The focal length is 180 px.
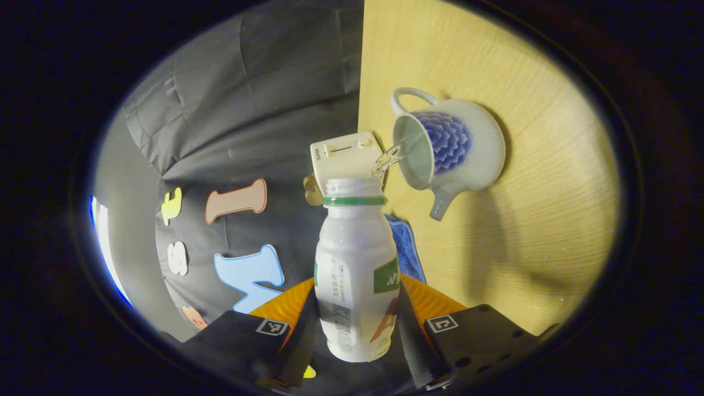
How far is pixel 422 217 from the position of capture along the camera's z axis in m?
0.289

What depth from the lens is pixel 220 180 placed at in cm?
57.0

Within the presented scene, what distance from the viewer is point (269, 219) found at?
518 millimetres

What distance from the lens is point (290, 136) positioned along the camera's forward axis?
2.016 ft

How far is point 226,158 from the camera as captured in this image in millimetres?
602

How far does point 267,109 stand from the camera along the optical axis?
52.9cm

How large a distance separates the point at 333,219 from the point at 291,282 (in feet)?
1.558

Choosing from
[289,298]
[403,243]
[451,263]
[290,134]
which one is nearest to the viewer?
[289,298]

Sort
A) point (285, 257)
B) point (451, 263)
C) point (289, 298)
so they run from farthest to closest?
point (285, 257) > point (451, 263) > point (289, 298)

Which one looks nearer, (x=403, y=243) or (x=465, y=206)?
(x=465, y=206)

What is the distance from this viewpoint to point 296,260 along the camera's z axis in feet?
1.554

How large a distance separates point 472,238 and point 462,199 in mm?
57

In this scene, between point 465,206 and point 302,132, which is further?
point 302,132

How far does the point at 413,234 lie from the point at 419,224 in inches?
1.46

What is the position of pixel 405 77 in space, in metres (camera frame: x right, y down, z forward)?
(0.081, -0.209, 0.190)

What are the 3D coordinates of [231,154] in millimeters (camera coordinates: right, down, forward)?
(-524, -225, 603)

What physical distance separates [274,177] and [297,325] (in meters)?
0.583

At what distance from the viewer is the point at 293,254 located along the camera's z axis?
48.0cm

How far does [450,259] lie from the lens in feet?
0.727

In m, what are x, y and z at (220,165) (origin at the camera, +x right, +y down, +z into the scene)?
(-0.576, -0.172, 0.595)

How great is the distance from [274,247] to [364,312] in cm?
48.1

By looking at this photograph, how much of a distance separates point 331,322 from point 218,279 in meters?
0.630

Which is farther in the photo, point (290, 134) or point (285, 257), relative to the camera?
point (290, 134)
